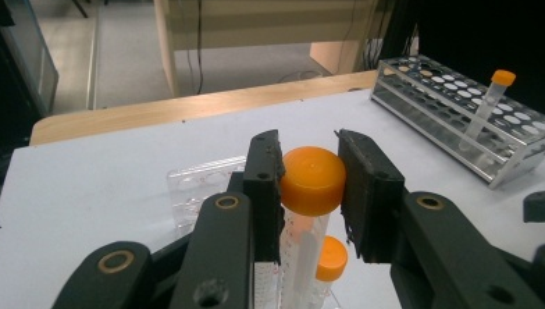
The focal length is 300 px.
Q: From this vantage point, how far off is the centrifuge tube seen at column 313, row 180 (feet)?
A: 0.3 ft.
Q: Straight-line distance, the centrifuge tube seen at column 313, row 180 to the spot at column 260, row 2?
1) 5.1 ft
2) 0.9 ft
3) 1.7 ft
4) 2.9 ft
A: 1
Q: How far back from the lens is the spot at column 260, row 2?
1) 2.4 ft
2) 4.8 ft
A: 2
Q: What's the distance to the spot at column 153, row 36 from the camera position?
1) 8.3 ft
2) 25.9 ft
3) 45.7 ft
4) 14.7 ft
A: 1
